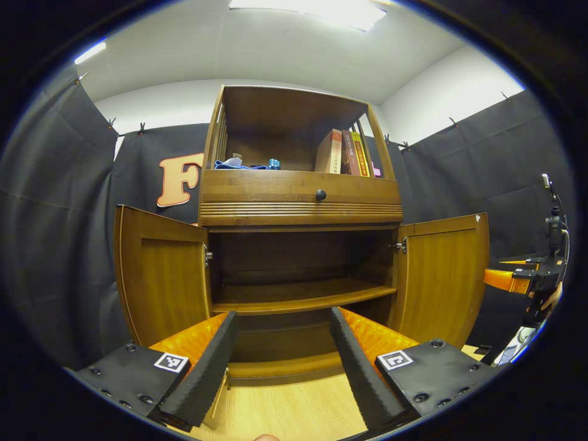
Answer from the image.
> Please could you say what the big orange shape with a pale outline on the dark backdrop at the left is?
A letter F
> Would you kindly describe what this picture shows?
A wide-angle view shows a wooden cabinet with its two lower doors open, a few items on its top shelf, dark curtains around it, and black and orange gripper fingers in the foreground.
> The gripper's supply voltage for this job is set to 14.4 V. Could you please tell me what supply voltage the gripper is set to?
14.4 V
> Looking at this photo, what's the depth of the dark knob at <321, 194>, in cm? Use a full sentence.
The dark knob at <321, 194> sits 45.4 cm from the camera.
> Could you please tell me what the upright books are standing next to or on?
The books are standing on the open upper shelf of the wooden cabinet.
